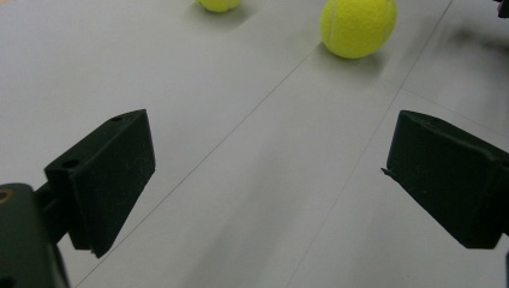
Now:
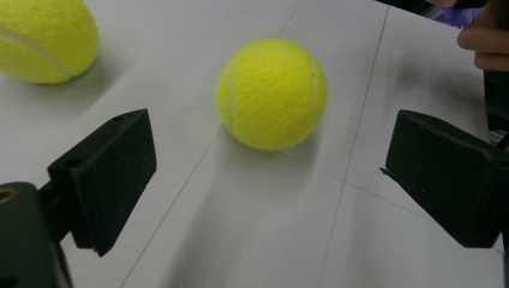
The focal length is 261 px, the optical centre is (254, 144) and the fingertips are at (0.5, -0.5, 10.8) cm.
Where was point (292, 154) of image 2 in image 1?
[364, 65]
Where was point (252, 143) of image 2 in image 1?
[339, 53]
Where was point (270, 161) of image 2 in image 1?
[347, 68]
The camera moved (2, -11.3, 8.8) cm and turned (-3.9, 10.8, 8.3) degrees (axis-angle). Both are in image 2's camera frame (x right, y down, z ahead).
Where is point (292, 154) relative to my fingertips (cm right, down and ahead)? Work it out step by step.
Same point in image 1: (364, 65)
Lens distortion: small
With the camera's turn undone = (364, 65) rotated by (3.9, -10.8, -8.3) degrees = (299, 39)
Disparity in y = 39 − 154 = -115 px
Pixels from centre = 39 − 144 = -105 px
Depth = (focal length × move down − pixels from centre × move ahead) ÷ disparity = (261 × (-11.3) − (-105) × 8.8) ÷ (-115) = (-2949.3 − (-924)) ÷ (-115) = -2025.3 ÷ (-115) = 17.6 cm
Right of the camera = (x − centre x) × depth ÷ focal length = (292 − 254) × 17.6 ÷ 261 = 2.6 cm
Down from the camera = (y − centre y) × depth ÷ focal length = (154 − 144) × 17.6 ÷ 261 = 0.7 cm
From the fingertips = (right, down, depth) − fingertips = (2.6, 0.7, 17.6) − (0.5, -0.5, 10.8) = (2.1, 1.2, 6.8) cm
Between the fingers? no
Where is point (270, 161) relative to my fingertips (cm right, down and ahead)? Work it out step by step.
Same point in image 1: (347, 68)
Lens distortion: small
With the camera's turn undone = (347, 68) rotated by (3.9, -10.8, -8.3) degrees = (283, 43)
Disparity in y = 43 − 161 = -118 px
Pixels from centre = 43 − 144 = -101 px
Depth = (focal length × move down − pixels from centre × move ahead) ÷ disparity = (261 × (-11.3) − (-101) × 8.8) ÷ (-118) = (-2949.3 − (-888.8)) ÷ (-118) = -2060.5 ÷ (-118) = 17.5 cm
Right of the camera = (x − centre x) × depth ÷ focal length = (270 − 254) × 17.5 ÷ 261 = 1.1 cm
Down from the camera = (y − centre y) × depth ÷ focal length = (161 − 144) × 17.5 ÷ 261 = 1.1 cm
From the fingertips = (right, down, depth) − fingertips = (1.1, 1.1, 17.5) − (0.5, -0.5, 10.8) = (0.6, 1.6, 6.7) cm
Between the fingers? no
